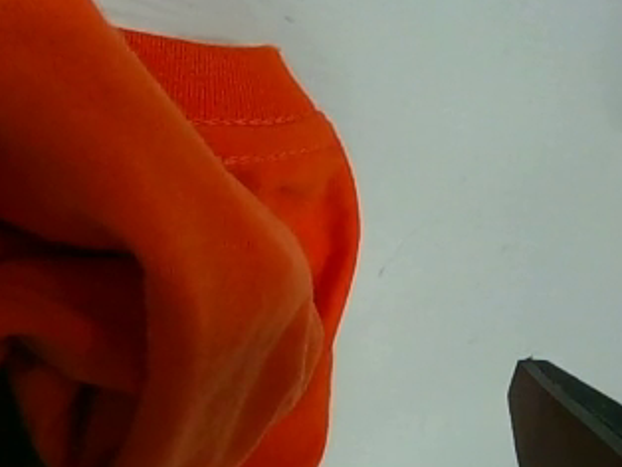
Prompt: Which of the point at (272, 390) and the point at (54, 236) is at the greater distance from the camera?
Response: point at (272, 390)

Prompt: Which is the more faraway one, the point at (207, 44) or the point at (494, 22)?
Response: point at (494, 22)

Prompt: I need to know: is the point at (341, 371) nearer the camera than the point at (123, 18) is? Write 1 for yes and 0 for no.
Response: 0

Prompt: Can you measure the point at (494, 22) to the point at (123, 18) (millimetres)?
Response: 142

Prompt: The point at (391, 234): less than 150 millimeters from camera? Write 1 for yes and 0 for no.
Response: 0

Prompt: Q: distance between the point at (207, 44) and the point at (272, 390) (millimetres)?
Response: 91

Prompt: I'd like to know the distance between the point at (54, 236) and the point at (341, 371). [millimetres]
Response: 165

